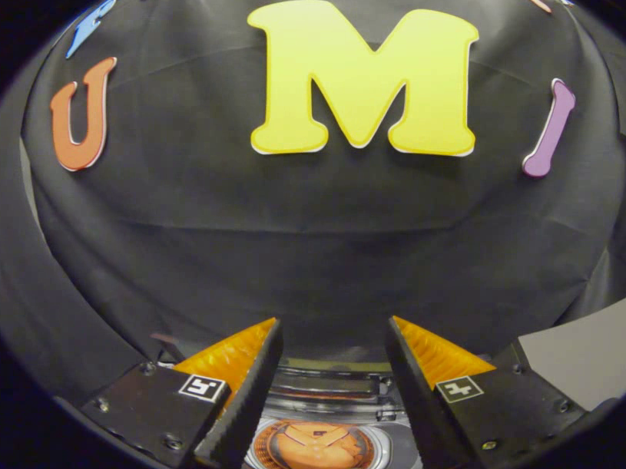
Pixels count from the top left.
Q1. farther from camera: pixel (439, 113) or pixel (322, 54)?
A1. pixel (439, 113)

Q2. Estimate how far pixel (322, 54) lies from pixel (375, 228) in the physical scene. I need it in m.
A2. 0.333

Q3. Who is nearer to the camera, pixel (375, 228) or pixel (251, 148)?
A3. pixel (251, 148)

